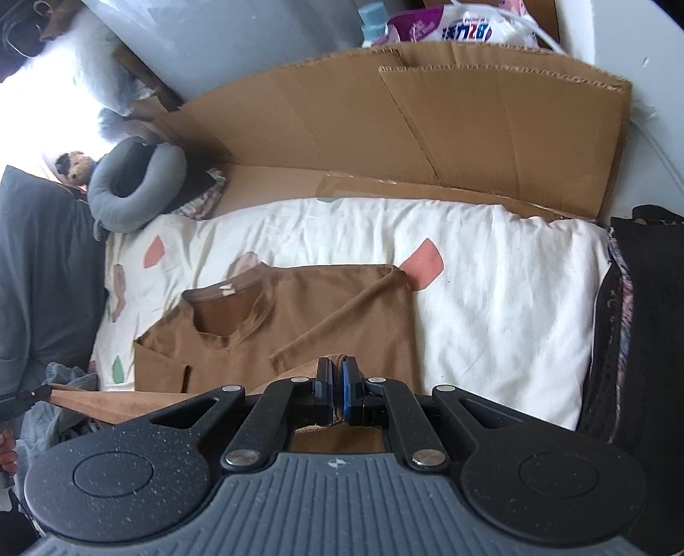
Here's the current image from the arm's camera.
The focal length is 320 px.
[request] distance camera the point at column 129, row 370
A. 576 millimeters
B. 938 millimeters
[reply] A.
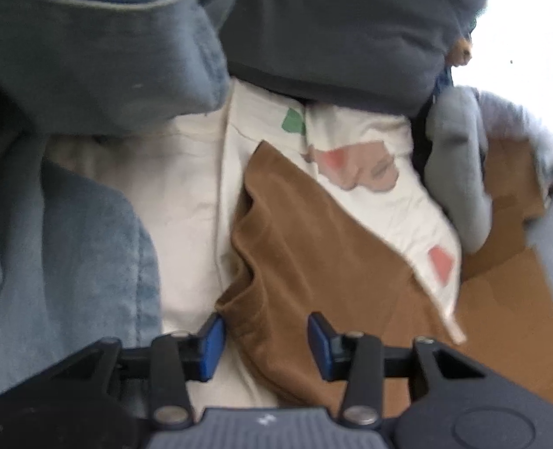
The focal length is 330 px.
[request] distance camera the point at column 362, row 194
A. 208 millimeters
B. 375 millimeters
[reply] B.
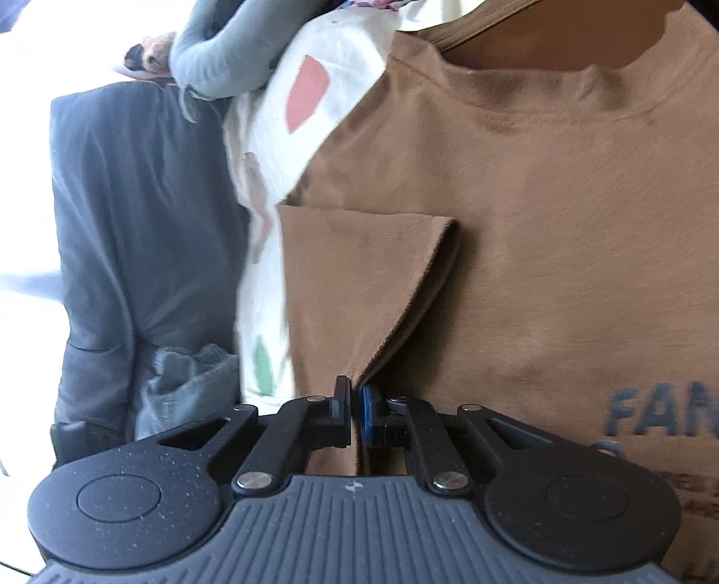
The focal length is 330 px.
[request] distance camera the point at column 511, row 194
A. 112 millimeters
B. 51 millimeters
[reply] A.
